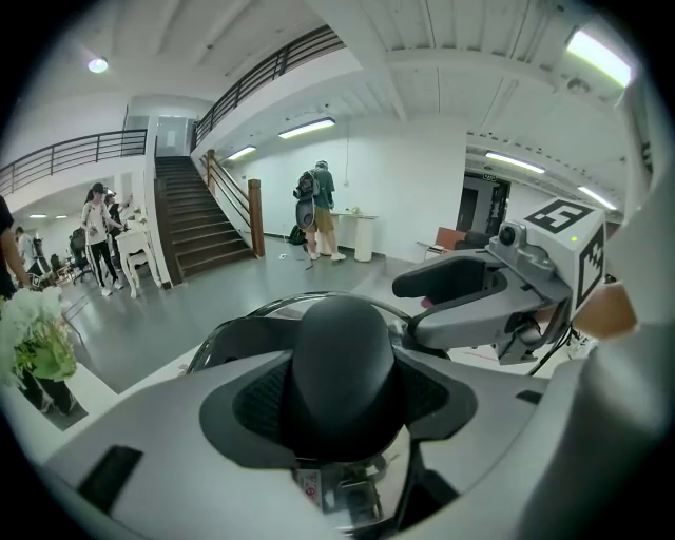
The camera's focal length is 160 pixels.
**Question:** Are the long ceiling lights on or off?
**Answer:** The long ceiling lights are on.

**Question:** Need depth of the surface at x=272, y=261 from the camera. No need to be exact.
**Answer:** 8 feet.

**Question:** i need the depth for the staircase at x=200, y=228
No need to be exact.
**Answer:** 7 feet.

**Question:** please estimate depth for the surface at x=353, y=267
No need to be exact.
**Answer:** 8 feet.

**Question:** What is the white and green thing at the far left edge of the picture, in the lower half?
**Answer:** A bunch of flowers

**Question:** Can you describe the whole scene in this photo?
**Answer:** A fisheye view looks out over a grey and black gripper into a bright, white-walled indoor space with a grey floor. Several people are standing around the room, and dark steps lead up to a higher level with black railings. Long ceiling lights illuminate the area.

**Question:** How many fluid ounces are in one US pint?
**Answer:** 16 fluid ounces

